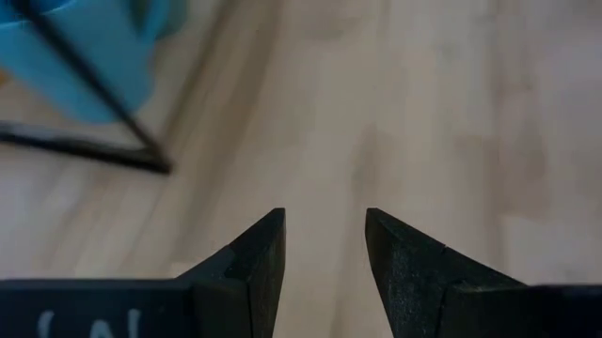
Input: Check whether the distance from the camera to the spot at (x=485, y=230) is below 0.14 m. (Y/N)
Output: N
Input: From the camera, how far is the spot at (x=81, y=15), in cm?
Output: 16.2
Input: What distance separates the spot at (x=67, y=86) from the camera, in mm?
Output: 192
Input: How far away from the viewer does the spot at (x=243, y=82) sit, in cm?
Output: 32.1
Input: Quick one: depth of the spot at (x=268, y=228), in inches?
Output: 3.4
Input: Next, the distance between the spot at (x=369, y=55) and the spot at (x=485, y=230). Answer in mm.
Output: 220
